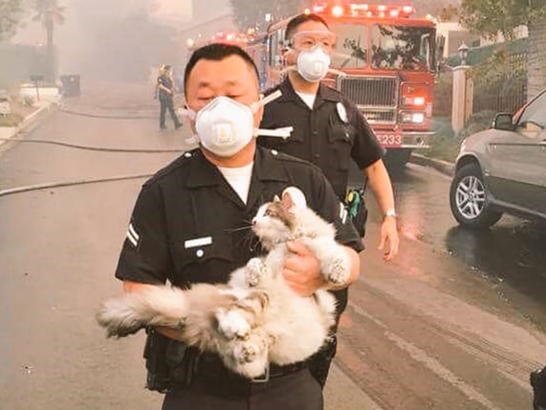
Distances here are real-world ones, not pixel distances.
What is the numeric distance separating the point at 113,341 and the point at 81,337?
0.25 metres

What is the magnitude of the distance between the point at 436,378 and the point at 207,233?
9.43 feet

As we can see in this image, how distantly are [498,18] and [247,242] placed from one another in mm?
11737

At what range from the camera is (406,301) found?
5951mm

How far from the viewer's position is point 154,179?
6.82 feet

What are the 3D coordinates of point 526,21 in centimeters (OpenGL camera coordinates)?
(456, 329, -1265)

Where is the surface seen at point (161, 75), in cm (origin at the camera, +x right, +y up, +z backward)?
(-343, 397, -2142)

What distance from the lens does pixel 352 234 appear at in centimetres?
221

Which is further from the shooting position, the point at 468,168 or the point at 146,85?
the point at 146,85

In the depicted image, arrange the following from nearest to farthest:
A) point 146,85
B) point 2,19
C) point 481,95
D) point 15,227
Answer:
point 15,227, point 481,95, point 2,19, point 146,85

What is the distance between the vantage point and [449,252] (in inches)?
299

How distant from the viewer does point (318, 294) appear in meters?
1.98

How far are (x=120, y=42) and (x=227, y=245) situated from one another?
81.5 m

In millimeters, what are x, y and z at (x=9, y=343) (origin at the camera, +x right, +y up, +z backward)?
(-1882, -985, -4966)

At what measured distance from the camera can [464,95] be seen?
17.1 m

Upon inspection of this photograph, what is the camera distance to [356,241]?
2.20 m

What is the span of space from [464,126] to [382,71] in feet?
15.5

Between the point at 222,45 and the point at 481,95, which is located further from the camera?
the point at 481,95

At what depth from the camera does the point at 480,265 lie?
7.07 metres

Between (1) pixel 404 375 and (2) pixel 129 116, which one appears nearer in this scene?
(1) pixel 404 375

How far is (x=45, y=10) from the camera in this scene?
67.4 metres

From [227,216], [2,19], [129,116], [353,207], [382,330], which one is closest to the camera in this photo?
[227,216]

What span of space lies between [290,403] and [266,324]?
0.42 metres
